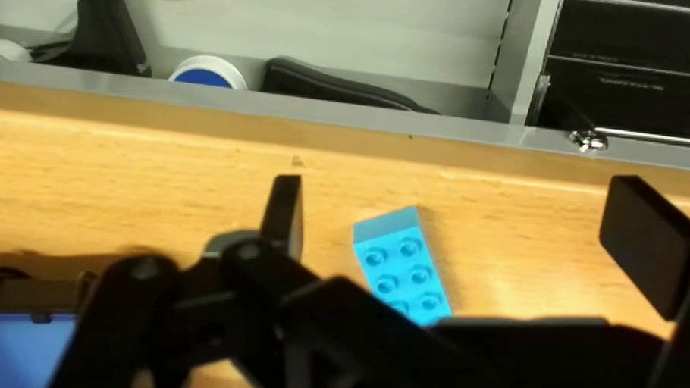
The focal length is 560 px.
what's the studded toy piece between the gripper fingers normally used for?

It's normally snapped together with other bricks to build things.

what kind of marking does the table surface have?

It has a light wood grain pattern.

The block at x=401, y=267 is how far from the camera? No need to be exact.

306 mm

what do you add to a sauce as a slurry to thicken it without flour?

Cornstarch mixed with cold water

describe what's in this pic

A wrist or gripper camera view shows black gripper fingers over a wooden surface with a blue studded toy brick, and a grey metal tray or drawer holding dark items behind it.

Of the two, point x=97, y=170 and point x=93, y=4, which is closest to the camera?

point x=97, y=170

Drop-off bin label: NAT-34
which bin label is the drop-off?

NAT-34

